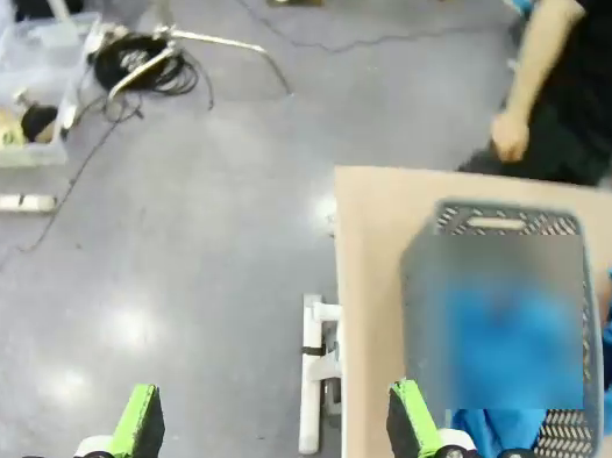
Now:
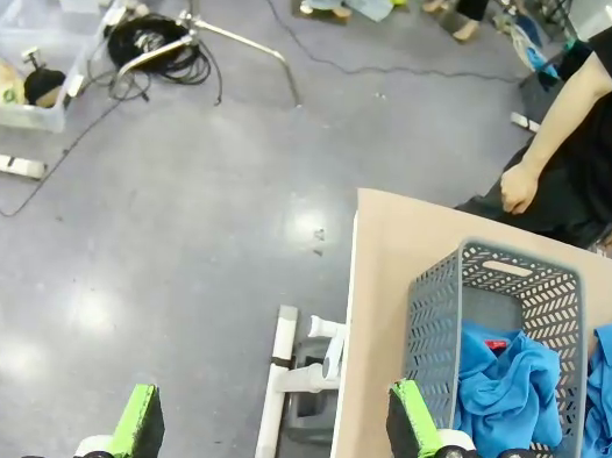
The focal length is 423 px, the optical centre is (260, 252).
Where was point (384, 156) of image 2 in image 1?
[385, 128]
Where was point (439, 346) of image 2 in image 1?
[433, 319]
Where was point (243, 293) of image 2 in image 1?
[266, 288]
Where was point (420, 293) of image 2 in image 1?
[408, 264]
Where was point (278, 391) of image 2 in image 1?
[313, 380]
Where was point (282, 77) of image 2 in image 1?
[268, 69]
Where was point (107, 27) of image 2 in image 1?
[90, 54]
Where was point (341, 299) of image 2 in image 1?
hidden
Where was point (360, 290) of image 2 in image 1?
[347, 271]
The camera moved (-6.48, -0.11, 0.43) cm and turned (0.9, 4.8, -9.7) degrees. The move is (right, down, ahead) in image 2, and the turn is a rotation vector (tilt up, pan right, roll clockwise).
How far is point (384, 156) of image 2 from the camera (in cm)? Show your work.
In image 1: (385, 128)
Lens distortion: too large to triangulate
Depth ≈ 163.5 cm
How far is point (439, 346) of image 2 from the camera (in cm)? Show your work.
In image 1: (433, 319)
Lens distortion: too large to triangulate
Depth ≈ 40.7 cm
